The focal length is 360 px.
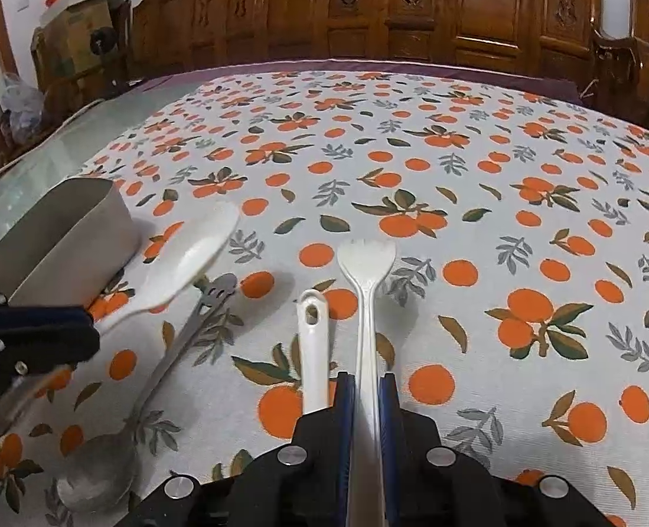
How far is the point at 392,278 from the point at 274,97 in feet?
1.30

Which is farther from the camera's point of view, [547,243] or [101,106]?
[101,106]

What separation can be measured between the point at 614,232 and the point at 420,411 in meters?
0.21

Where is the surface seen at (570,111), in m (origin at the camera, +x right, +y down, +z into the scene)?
(0.333, -0.225, 0.391)

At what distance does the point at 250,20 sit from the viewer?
1.22 meters

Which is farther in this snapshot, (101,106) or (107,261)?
(101,106)

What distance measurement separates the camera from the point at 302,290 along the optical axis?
20.6 centimetres

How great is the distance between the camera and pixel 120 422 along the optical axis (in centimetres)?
15.7

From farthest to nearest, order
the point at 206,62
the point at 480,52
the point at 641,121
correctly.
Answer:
the point at 206,62 > the point at 480,52 > the point at 641,121

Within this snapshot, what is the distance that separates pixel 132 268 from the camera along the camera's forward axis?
0.808 feet

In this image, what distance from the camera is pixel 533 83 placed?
0.81m

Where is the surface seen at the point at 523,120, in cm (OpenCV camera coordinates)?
(22.7, -17.5, 35.9)

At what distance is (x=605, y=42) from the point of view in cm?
54.2

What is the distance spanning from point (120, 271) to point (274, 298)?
136 millimetres

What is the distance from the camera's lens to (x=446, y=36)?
37.08 inches

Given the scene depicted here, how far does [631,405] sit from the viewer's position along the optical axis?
4.73 inches

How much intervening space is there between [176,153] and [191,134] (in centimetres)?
5.6

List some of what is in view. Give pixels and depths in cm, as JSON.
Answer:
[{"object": "white fork", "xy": [368, 276], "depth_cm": 14.5}, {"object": "metal spoon", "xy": [131, 429], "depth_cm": 15.4}]
